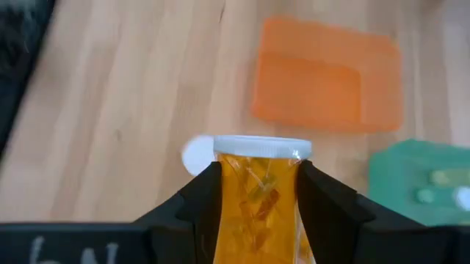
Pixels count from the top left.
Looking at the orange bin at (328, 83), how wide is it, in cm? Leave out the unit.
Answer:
23.1
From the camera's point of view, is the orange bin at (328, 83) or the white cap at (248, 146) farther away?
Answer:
orange bin
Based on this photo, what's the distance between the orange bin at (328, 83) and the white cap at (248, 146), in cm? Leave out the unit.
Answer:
30.6
